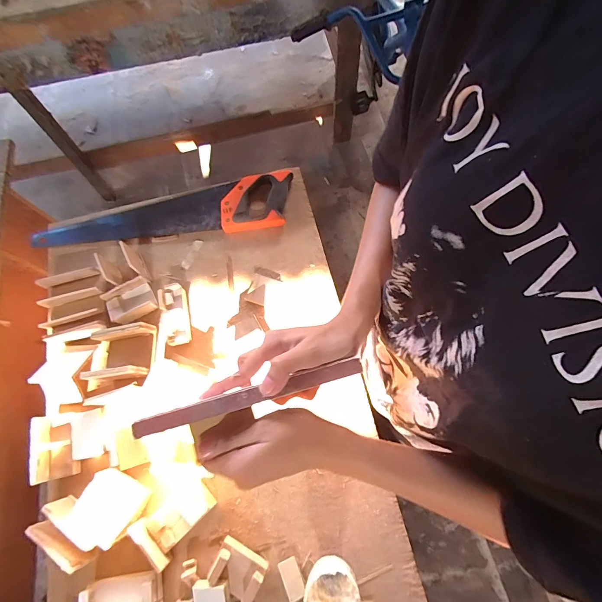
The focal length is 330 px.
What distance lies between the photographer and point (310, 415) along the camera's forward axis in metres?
0.28

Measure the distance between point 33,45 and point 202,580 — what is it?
1.39m

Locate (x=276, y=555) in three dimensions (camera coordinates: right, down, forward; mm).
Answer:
(-35, 368, 482)

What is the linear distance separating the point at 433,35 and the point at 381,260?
185mm

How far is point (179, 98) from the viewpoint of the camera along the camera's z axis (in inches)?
73.36

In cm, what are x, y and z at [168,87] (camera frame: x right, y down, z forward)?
(-71.5, -115.4, 180.0)

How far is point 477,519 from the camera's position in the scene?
28.4 cm

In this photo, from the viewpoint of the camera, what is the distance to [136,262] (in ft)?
2.04

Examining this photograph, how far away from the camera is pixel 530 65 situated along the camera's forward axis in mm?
166

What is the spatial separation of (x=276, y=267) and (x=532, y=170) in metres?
0.48

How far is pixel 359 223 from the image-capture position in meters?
1.51

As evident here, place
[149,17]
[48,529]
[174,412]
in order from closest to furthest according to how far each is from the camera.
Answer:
[174,412] < [48,529] < [149,17]

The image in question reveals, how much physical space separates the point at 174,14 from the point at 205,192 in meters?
0.70

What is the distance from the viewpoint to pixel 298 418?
0.28 meters

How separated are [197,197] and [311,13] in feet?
2.84

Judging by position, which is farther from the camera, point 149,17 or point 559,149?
point 149,17

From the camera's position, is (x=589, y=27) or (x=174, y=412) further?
(x=174, y=412)

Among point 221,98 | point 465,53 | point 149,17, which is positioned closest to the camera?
point 465,53

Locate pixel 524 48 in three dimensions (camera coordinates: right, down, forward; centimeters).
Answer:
(11.3, -12.8, 16.8)

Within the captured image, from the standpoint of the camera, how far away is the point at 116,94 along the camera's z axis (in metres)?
1.81

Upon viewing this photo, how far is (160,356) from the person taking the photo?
55.3 cm

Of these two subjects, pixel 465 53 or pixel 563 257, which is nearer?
pixel 563 257

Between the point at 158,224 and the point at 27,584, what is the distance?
725mm
